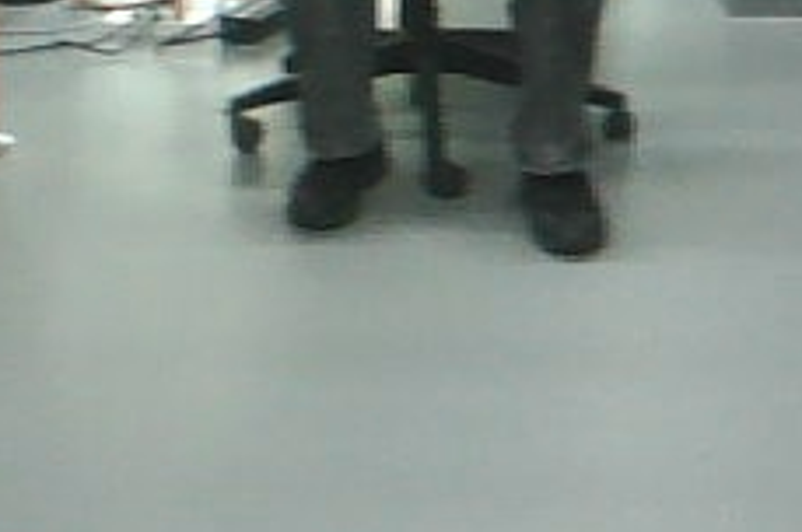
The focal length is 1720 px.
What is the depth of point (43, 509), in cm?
182.5
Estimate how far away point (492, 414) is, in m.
1.99
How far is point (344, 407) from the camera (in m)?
2.00
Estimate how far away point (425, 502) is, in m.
1.81
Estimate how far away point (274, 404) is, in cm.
202.2
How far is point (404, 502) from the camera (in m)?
1.80
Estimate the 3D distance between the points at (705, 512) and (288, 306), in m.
0.68
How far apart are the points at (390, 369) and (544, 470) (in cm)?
32.0
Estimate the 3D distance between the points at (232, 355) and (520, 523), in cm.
48.6
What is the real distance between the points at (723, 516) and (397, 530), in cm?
33.2
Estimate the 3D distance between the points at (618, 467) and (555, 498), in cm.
9.3
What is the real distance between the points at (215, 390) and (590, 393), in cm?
43.3
